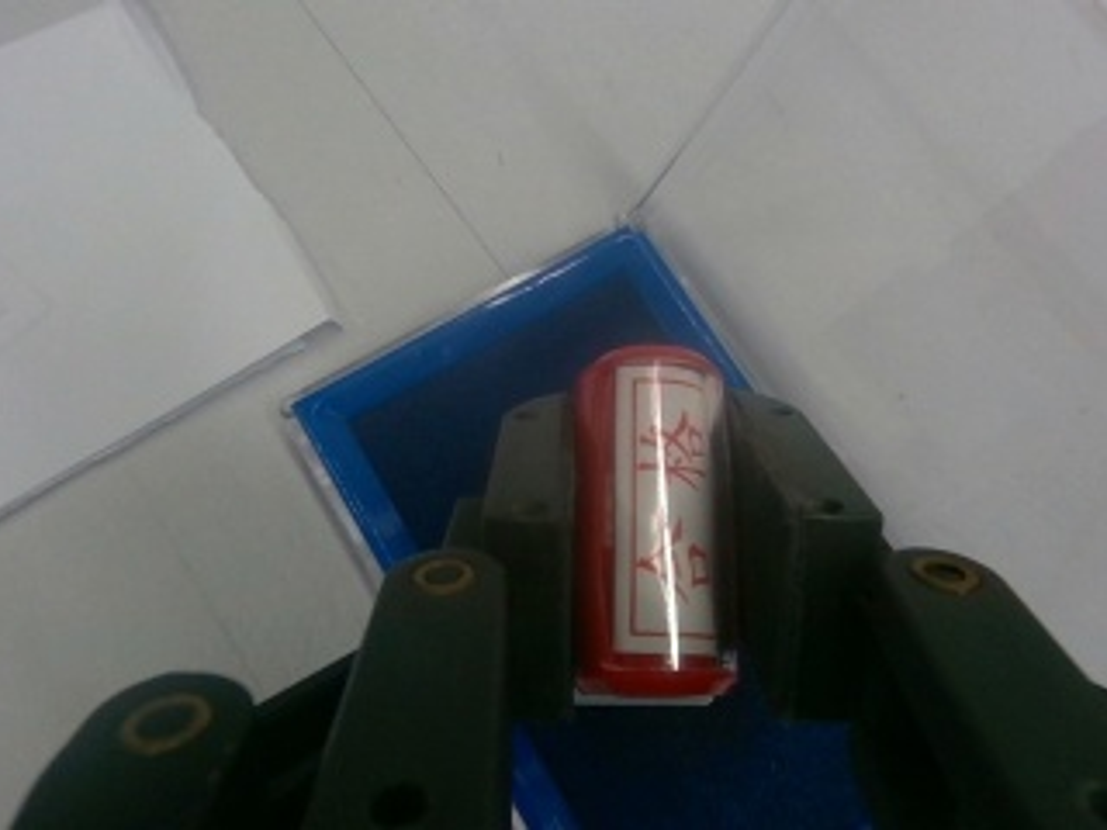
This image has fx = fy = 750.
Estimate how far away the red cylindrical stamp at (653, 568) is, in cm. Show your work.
True span ≈ 4.2 cm
Endpoints: (648, 347), (657, 696)
Span in the image = √((657 - 648)² + (696 - 347)²) = 349 px
Distance = focal length · true span / span in the image = 750 · 4.2 / 349 = 9.0 cm
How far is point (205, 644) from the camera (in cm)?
14.9
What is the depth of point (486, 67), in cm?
19.3
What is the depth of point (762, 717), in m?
0.14
